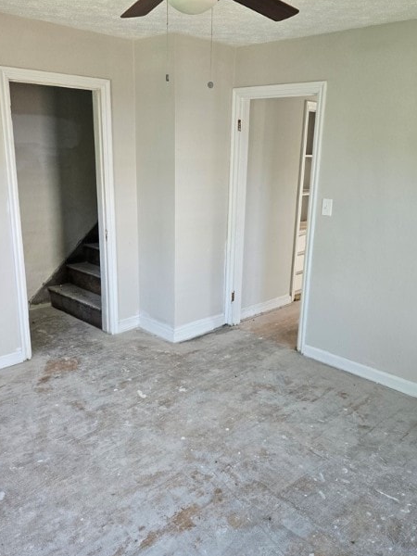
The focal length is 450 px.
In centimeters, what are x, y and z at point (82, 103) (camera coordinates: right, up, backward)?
(-125, 174, -452)

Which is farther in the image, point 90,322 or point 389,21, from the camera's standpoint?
point 90,322

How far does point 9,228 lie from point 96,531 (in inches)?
81.9

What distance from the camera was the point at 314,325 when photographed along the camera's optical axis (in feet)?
11.5

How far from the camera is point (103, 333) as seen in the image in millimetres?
3982

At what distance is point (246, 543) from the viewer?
189cm

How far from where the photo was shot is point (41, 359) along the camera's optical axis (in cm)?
349

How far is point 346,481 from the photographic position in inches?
87.9

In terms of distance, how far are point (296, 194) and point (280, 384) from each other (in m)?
2.08

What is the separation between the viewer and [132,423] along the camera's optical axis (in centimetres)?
270

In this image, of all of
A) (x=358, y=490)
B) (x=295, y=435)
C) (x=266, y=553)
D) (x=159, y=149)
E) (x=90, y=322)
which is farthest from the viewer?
(x=90, y=322)

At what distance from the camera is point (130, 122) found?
3648mm

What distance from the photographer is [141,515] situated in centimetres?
204

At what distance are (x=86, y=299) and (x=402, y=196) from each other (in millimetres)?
2874

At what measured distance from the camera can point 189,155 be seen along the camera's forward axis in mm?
3484

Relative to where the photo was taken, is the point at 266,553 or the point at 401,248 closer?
the point at 266,553

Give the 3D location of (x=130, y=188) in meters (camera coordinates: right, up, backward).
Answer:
(-0.65, 0.75, -3.78)

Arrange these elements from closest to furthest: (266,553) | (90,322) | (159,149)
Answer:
(266,553) < (159,149) < (90,322)

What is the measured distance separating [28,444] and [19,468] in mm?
195

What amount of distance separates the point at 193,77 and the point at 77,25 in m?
0.85

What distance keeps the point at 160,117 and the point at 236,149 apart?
27.3 inches

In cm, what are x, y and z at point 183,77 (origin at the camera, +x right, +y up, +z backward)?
(-18, 148, -331)

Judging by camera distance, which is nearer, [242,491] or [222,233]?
[242,491]
